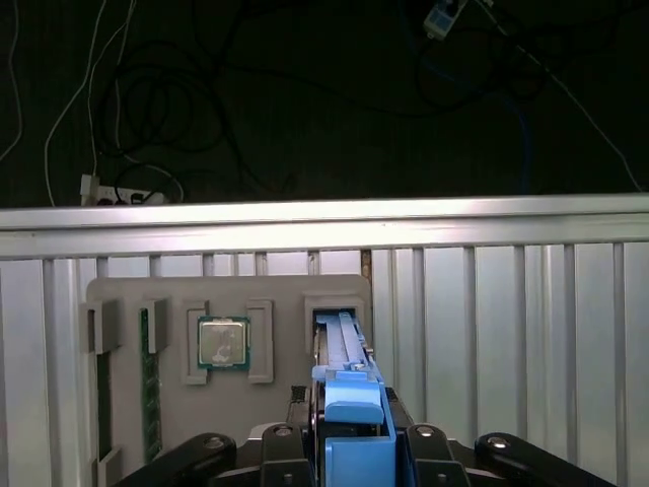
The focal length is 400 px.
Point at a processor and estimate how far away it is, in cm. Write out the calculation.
Position in the image: (223, 341)
Endpoints: (197, 342), (248, 342)
Size in pixels = 248 − 197 = 51 px
Physical size ≈ 3.6 cm
Distance = focal length × physical size ÷ size in pixels = 400 × 3.6 ÷ 51 = 28.2 cm
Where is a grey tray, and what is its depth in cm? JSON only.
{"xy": [122, 294], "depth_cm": 28.7}
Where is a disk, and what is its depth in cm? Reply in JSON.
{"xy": [340, 349], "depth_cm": 18.2}
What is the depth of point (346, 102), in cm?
113.3
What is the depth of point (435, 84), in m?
1.143
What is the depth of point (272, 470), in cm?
9.0
